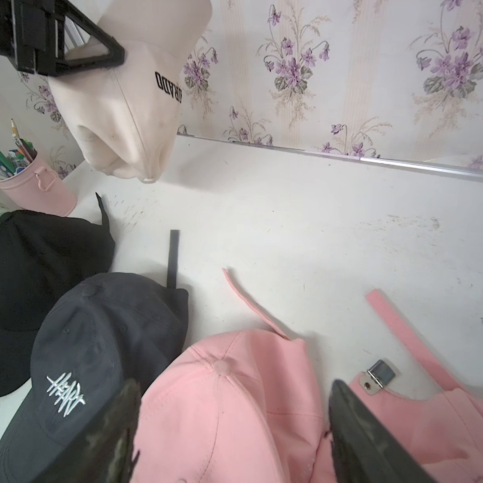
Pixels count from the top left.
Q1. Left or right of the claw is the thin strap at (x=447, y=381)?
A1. right

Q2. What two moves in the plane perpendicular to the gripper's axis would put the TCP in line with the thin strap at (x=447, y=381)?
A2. 211 millimeters right; 143 millimeters down

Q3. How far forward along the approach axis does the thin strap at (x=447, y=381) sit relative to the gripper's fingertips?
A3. approx. 116 millimeters

